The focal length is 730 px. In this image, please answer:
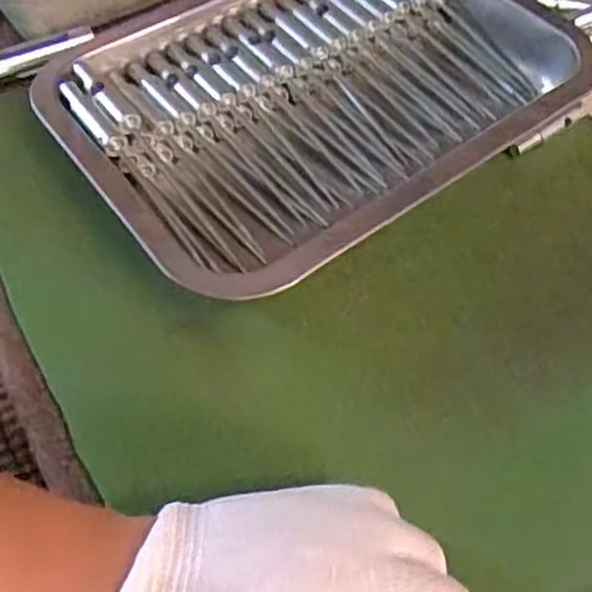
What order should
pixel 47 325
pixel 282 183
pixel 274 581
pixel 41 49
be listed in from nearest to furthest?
pixel 274 581
pixel 47 325
pixel 282 183
pixel 41 49

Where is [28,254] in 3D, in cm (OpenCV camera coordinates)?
(-12.7, -2.0, 35.1)

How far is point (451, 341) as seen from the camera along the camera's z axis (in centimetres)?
32.3

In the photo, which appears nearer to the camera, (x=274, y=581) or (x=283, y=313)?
(x=274, y=581)

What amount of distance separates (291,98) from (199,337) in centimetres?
15.3

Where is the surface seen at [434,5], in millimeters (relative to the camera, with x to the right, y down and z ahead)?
(82, -173, 422)

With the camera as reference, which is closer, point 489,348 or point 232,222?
point 489,348

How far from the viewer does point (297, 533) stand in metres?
0.221

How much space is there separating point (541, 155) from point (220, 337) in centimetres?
19.5

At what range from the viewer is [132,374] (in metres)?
0.315

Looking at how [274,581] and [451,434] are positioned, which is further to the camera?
[451,434]

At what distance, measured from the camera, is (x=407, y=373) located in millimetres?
315

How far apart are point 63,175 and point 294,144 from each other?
12.0cm

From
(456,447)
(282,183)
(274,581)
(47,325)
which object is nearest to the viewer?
(274,581)

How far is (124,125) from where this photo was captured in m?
0.350

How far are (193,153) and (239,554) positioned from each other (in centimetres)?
22.1

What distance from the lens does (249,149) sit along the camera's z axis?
0.379 metres

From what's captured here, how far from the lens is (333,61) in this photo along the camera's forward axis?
40.4 centimetres

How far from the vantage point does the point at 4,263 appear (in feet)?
1.144

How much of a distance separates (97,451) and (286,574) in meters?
0.118

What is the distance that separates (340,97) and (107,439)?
0.221 metres

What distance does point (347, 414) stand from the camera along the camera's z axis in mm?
306

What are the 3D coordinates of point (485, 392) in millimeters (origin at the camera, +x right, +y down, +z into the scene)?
(82, 42, 314)
